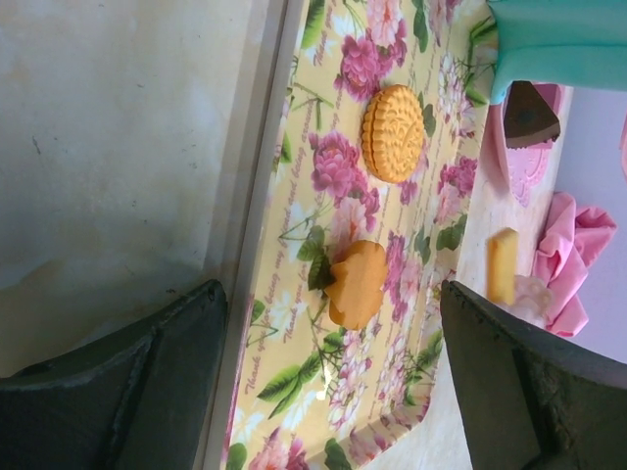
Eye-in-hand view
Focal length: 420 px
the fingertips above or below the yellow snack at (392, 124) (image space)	below
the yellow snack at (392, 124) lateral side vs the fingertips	right
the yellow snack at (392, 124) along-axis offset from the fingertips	3.5 in
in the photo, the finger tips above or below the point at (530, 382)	above
